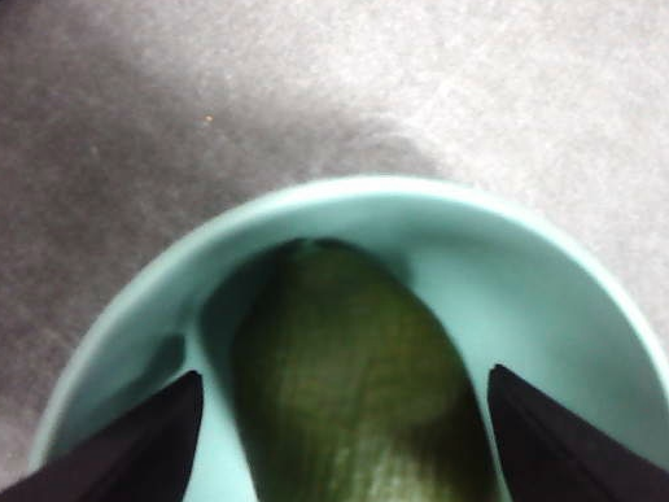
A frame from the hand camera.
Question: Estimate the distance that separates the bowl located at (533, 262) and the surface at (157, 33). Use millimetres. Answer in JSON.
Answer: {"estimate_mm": 110}

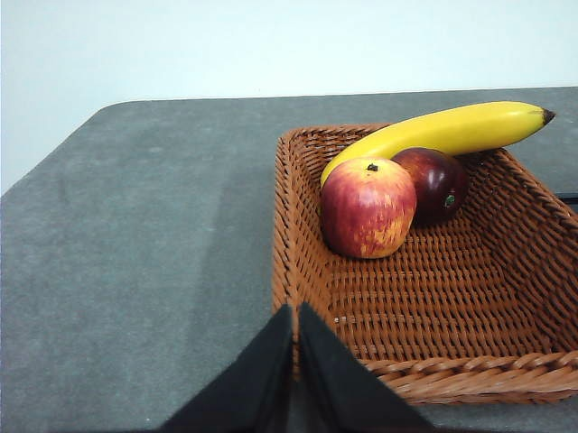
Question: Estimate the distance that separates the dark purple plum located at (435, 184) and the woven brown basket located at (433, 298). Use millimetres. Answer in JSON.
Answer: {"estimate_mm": 91}

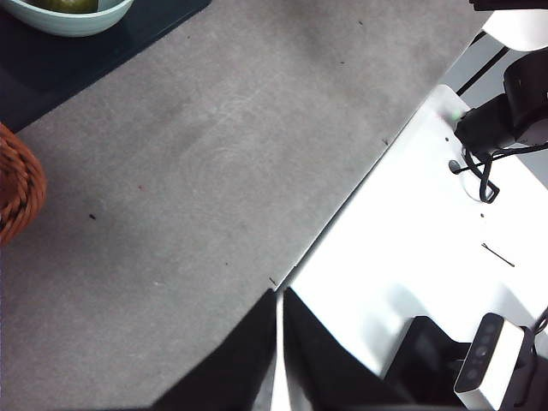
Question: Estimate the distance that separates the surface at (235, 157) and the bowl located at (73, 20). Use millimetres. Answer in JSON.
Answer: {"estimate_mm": 169}

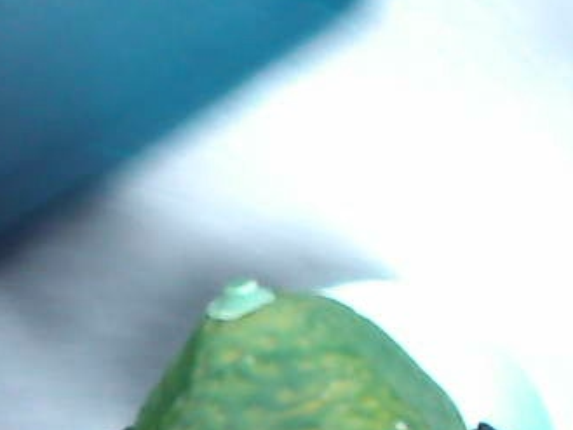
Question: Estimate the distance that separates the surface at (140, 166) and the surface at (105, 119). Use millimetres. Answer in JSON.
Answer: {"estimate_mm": 21}

